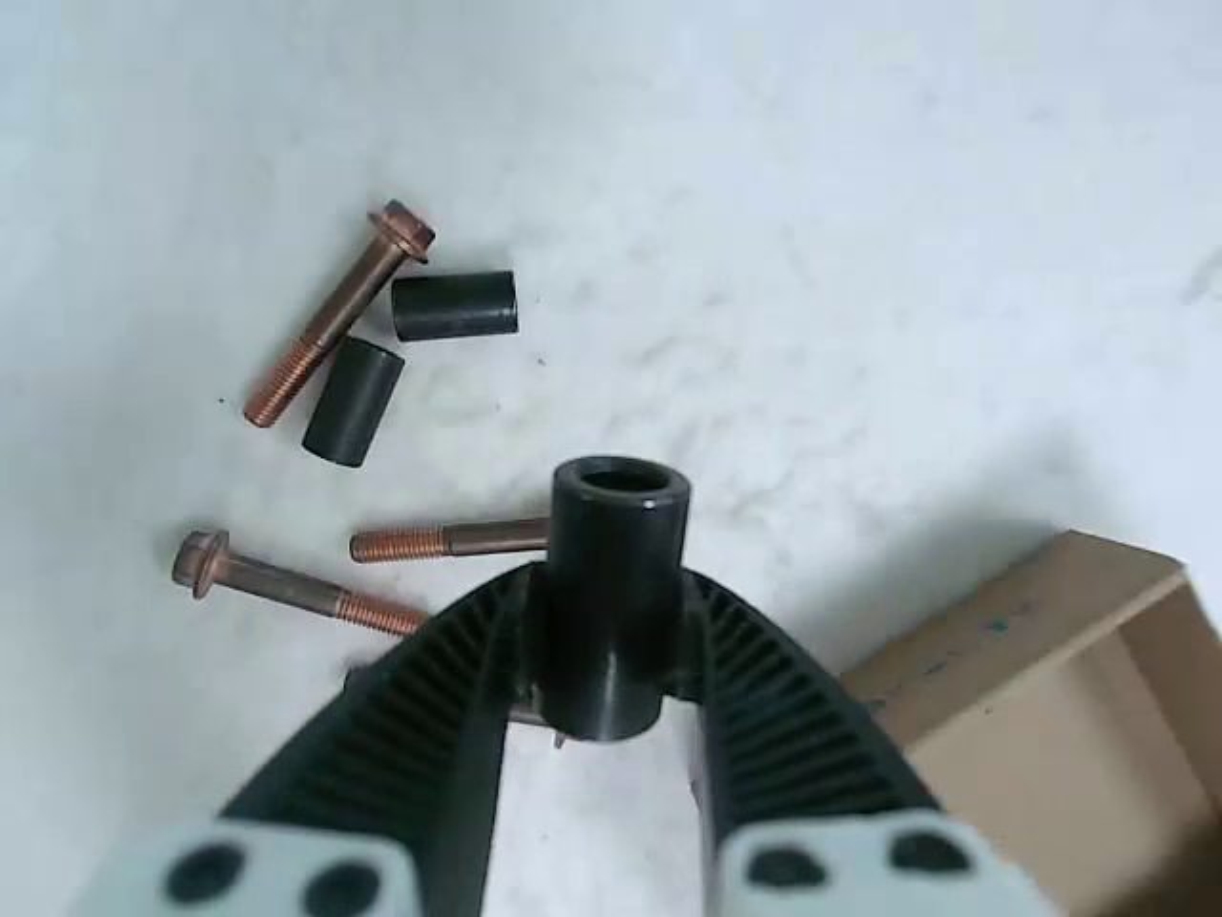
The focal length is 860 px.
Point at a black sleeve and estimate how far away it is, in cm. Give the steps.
Location: (617, 507)
Edge pixels: (596, 740), (627, 457)
Apparent span = √((627 - 596)² + (740 - 457)²) = 285 px
Real span ≈ 4.3 cm
Distance = focal length · real span / apparent span = 860 · 4.3 / 285 = 13.0 cm
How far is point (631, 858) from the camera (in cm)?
27.8
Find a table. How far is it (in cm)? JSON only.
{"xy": [821, 230], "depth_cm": 26.0}
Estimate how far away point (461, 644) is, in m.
0.112
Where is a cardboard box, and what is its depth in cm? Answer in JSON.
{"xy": [1070, 707], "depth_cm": 28.8}
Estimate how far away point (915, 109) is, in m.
0.258
